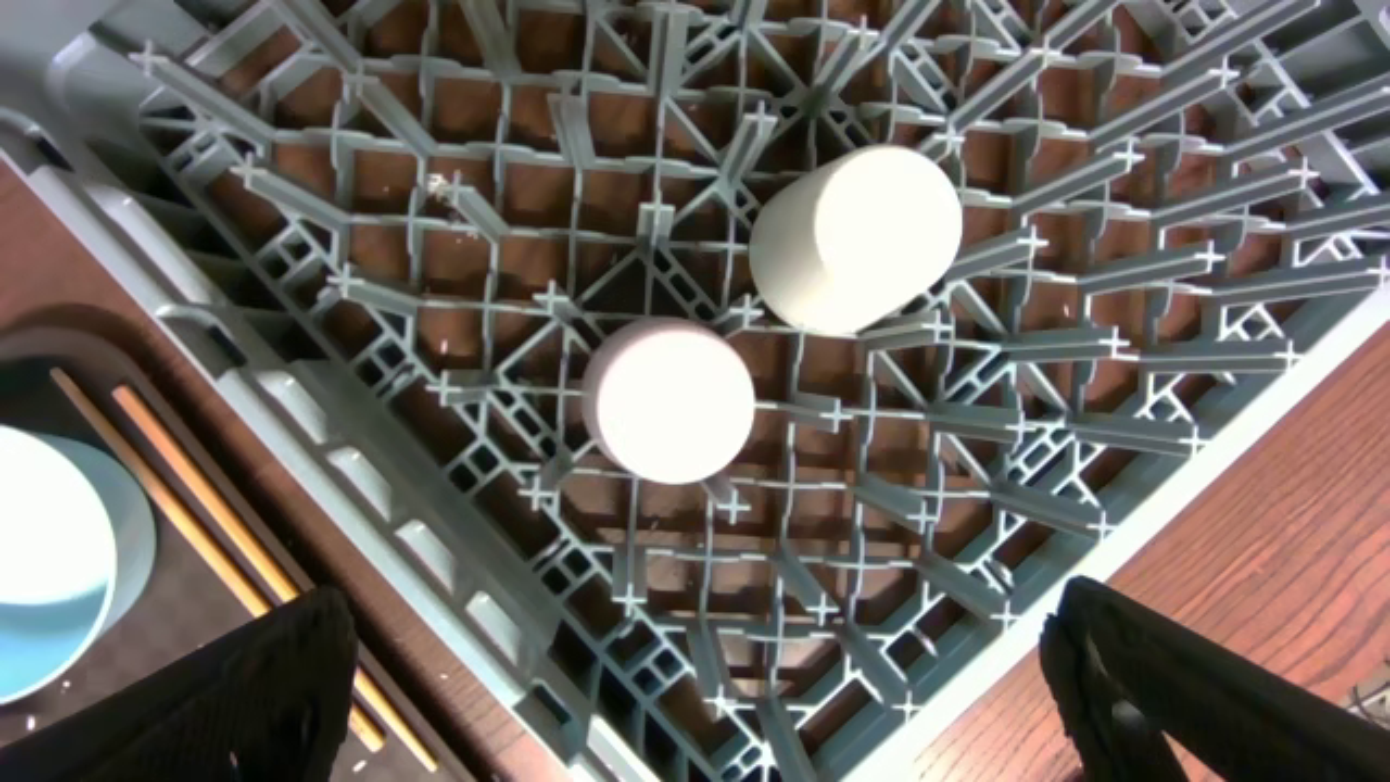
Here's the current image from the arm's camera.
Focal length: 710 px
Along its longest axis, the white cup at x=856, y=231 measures 9.0 cm.
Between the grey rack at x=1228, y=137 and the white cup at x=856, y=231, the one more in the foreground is the white cup.
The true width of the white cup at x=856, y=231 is 6.1 cm.
